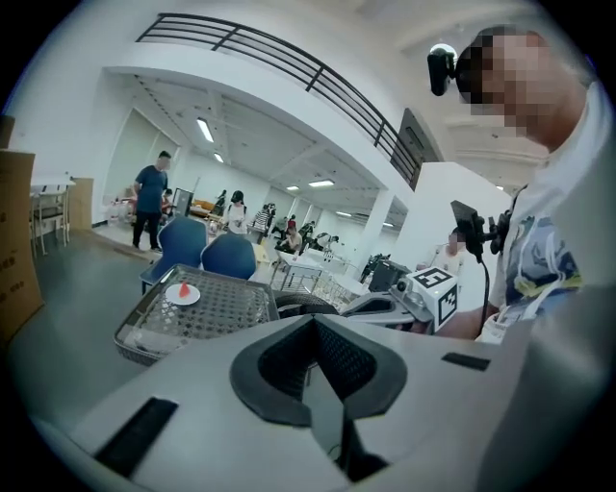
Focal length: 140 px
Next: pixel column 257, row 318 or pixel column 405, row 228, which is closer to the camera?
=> Pretty sure it's pixel column 257, row 318.
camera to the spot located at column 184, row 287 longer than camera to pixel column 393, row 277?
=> No.
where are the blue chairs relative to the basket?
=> They're right behind the basket, on its far side.
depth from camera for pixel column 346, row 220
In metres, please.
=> It's roughly 5.88 m from the lens.
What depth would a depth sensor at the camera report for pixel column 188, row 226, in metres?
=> It's about 1.04 m away.
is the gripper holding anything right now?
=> No, there's nothing visible between its jaws.
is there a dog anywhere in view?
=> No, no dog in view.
